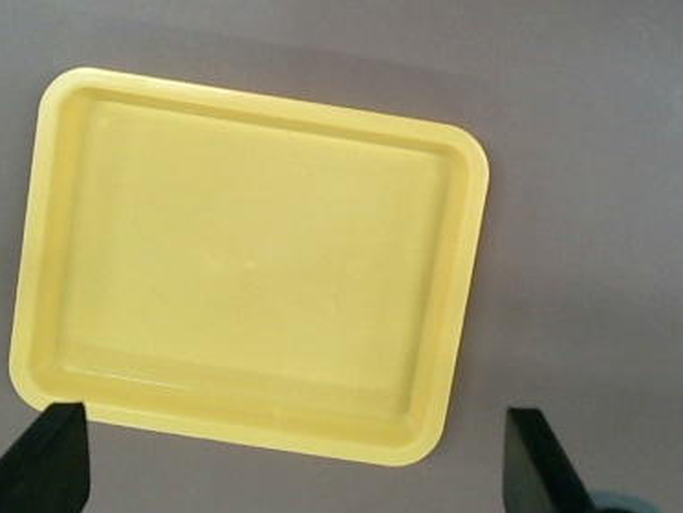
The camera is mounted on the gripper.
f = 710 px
Operator: Need to know: does aligning with the yellow tray seen at (x=246, y=262) require a leftward move of the jaws? Reply YES or NO.
Robot: YES
Operator: Forward distance along the approach axis, fingertips to the yellow tray seen at (x=246, y=262)? Round it. Say it as you would aloud.
Robot: Thirty-nine centimetres
